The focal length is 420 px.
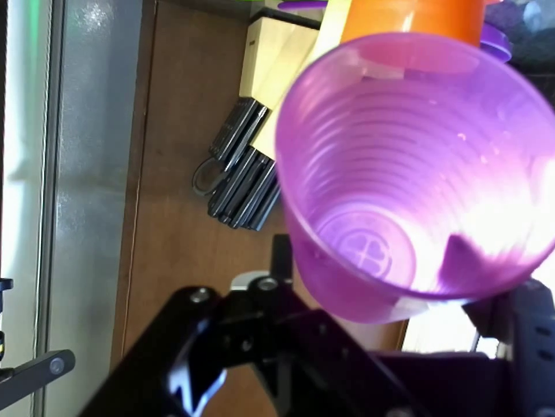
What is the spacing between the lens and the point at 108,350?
32.96 inches

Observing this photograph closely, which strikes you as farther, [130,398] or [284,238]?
[284,238]

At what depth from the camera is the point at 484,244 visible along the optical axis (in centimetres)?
15.4

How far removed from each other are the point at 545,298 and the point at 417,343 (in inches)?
33.32

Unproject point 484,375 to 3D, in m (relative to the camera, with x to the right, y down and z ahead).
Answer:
(0.044, 0.035, 0.088)

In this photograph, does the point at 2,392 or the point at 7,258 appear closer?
the point at 2,392

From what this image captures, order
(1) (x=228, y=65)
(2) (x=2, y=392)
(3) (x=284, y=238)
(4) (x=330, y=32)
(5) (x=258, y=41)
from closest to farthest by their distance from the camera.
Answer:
(3) (x=284, y=238)
(4) (x=330, y=32)
(2) (x=2, y=392)
(5) (x=258, y=41)
(1) (x=228, y=65)

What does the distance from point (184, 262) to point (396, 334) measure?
482 mm

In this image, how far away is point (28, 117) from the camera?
69.8 cm

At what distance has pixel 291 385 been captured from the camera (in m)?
0.10

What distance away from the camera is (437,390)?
0.08 meters

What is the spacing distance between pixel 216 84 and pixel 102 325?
499mm

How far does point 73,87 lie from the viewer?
2.300 feet

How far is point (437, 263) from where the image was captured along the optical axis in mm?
183

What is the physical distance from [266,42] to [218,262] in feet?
1.30

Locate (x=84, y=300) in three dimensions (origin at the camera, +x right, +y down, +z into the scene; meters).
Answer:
(-0.357, 0.170, 0.802)

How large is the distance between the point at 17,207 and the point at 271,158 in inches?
17.34

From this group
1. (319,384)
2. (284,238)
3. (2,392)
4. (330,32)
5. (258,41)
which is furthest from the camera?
(258,41)

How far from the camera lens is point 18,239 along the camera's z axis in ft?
2.45

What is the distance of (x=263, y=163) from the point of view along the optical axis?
0.66 m

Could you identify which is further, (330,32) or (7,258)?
(7,258)

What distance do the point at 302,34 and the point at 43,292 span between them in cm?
63.2

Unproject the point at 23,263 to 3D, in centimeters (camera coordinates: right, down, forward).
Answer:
(-44.3, 9.7, 76.0)
